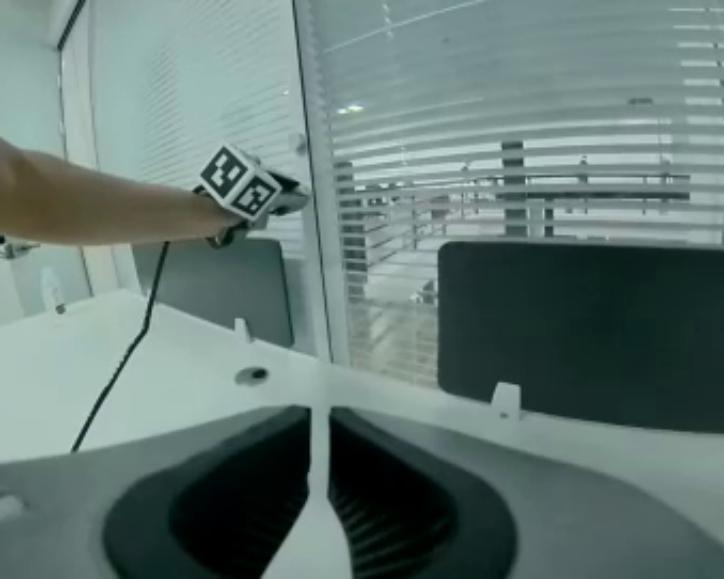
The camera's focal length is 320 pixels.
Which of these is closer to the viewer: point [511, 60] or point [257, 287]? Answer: point [511, 60]
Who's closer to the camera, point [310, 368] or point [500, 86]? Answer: point [500, 86]
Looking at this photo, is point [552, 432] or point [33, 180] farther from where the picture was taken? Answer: point [552, 432]
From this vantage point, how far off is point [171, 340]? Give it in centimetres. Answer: around 75.1 centimetres
